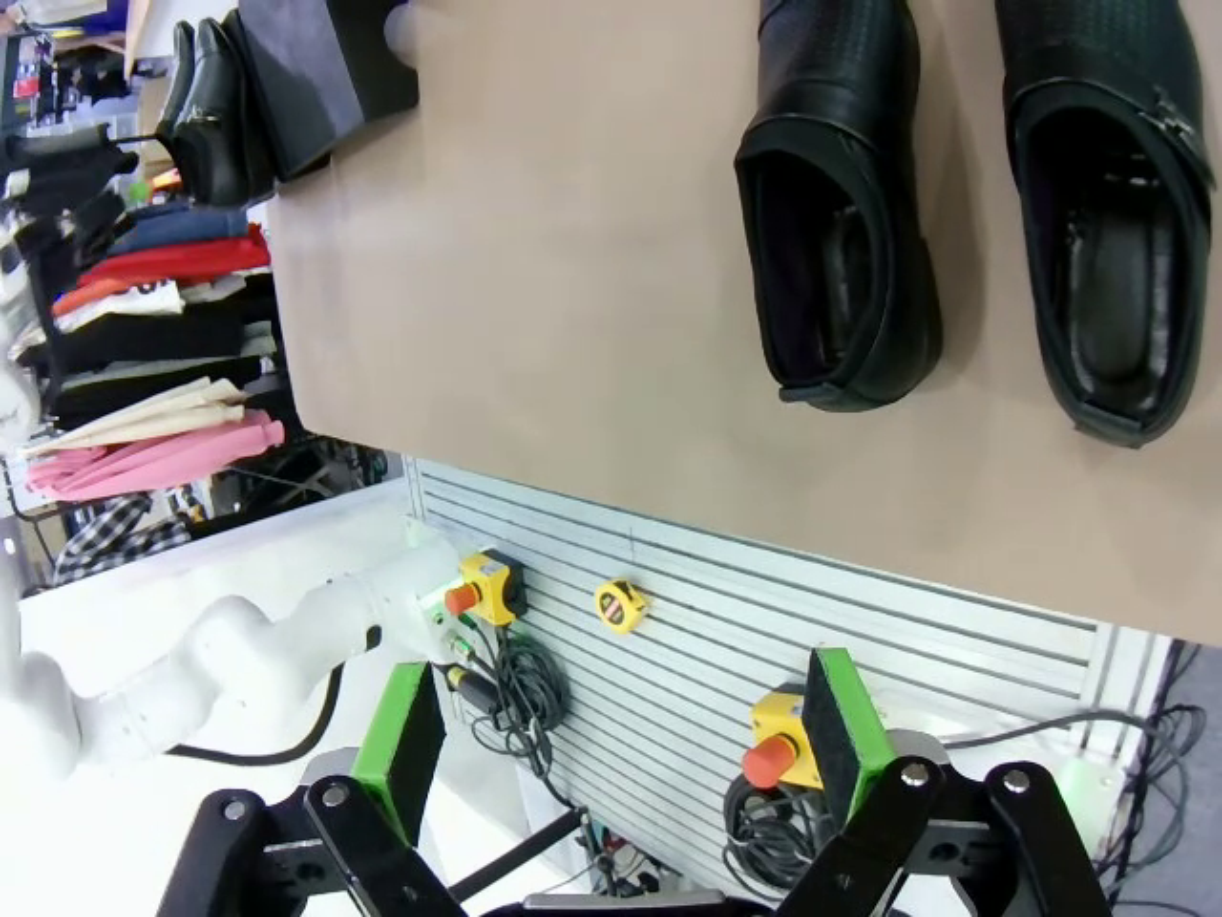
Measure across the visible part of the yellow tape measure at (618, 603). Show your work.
Actual size ≈ 6.1 cm
Edge pixels: (601, 586), (639, 624)
Apparent size = √((639 - 601)² + (624 - 586)²) = 54 px
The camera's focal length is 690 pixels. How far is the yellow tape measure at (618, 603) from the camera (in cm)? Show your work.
Depth = focal length · actual size / apparent size = 690 · 6.1 / 54 = 77.9 cm
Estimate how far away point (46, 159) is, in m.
1.302
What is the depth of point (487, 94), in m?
0.509
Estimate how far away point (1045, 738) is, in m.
0.440
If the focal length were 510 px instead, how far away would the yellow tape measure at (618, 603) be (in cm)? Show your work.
Depth = focal length · actual size / apparent size = 510 · 6.1 / 54 = 57.6 cm
